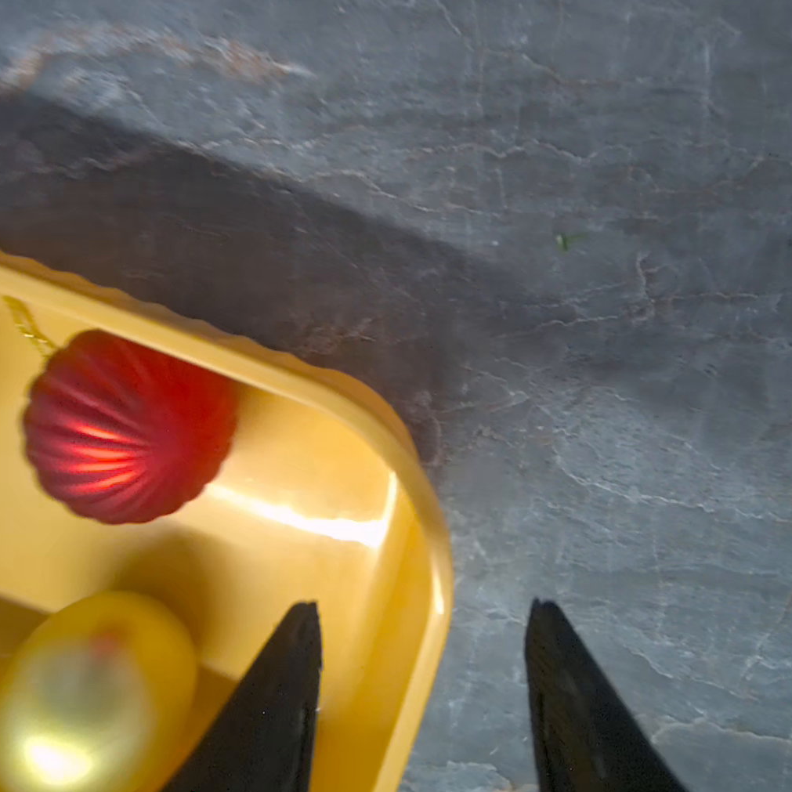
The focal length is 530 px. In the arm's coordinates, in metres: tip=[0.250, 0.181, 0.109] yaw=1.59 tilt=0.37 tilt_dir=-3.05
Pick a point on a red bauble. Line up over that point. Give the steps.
Red bauble: at (129, 421)
Where the gripper would land: (425, 562)
Offset right in the image ~ -0.081 m
Offset up in the image ~ 0.026 m
Image right, in the arm's axes = (cos(yaw), sin(yaw)) = (cos(1.59), sin(1.59)) = (-0.019, 1.000)
Image up, in the arm's axes = (-sin(yaw), cos(yaw)) = (-1.000, -0.019)
Move = offset right * image right + offset up * image up = -0.081 * (-0.019, 1.000) + 0.026 * (-1.000, -0.019) = (-0.024, -0.081) m
New position = tip + move = (0.250, 0.181) + (-0.024, -0.081) = (0.226, 0.100) m
Length of the move = sqrt((-0.024)**2 + (-0.081)**2) = 0.084 m
Already lined up (within 0.02 m)? 0.084 >= 0.02, so no
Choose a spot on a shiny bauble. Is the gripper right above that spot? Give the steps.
Shiny bauble: at (98, 685)
Where the gripper would land: (425, 562)
Offset right in the image ~ -0.098 m
Offset up in the image ~ -0.051 m
Image right, in the arm's axes = (cos(yaw), sin(yaw)) = (cos(1.59), sin(1.59)) = (-0.019, 1.000)
Image up, in the arm's axes = (-sin(yaw), cos(yaw)) = (-1.000, -0.019)
Move = offset right * image right + offset up * image up = -0.098 * (-0.019, 1.000) + (-0.051) * (-1.000, -0.019) = (0.053, -0.097) m
New position = tip + move = (0.250, 0.181) + (0.053, -0.097) = (0.303, 0.084) m
Length of the move = sqrt(0.053**2 + (-0.097)**2) = 0.111 m
Lined up (within 0.02 m)? 0.111 >= 0.02, so no
